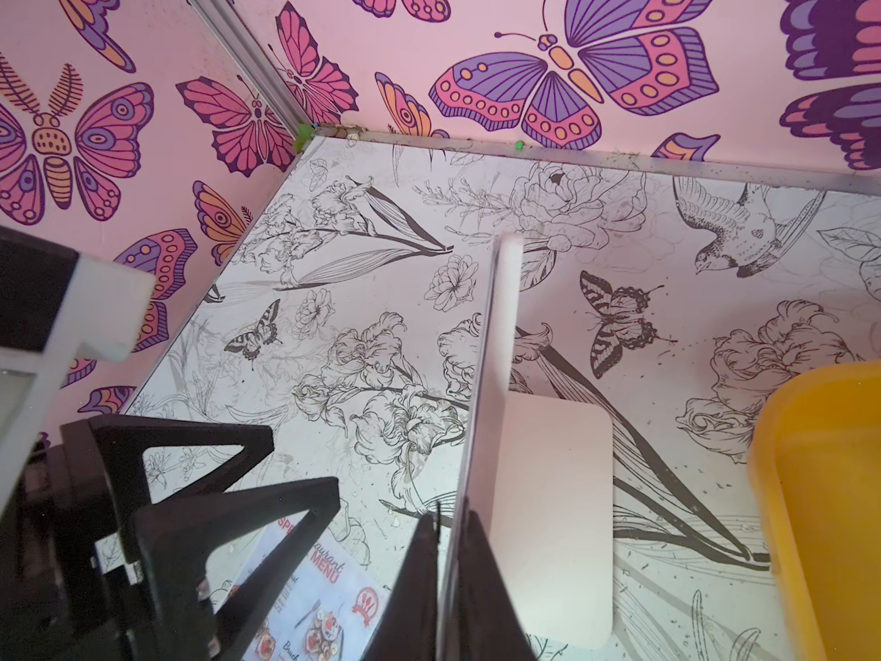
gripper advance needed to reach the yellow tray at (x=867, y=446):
114mm.
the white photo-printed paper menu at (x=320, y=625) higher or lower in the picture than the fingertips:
Lower.
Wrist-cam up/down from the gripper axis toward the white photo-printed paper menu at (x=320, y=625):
Down.
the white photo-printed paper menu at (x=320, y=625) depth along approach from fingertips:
105mm.
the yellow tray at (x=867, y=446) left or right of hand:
Right.
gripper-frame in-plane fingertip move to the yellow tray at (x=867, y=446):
Right by 261mm; down by 78mm.
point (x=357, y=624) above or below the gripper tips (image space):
Below.
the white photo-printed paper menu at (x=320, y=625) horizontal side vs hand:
Left.
